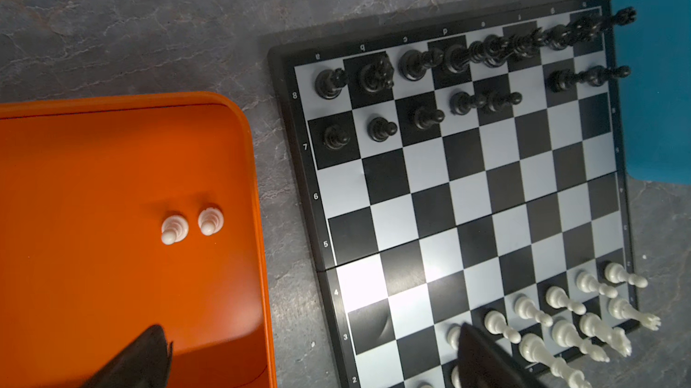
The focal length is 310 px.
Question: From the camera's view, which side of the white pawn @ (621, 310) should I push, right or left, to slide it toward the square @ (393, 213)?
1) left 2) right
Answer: 2)

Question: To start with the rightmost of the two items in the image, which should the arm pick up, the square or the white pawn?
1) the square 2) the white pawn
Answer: 2)

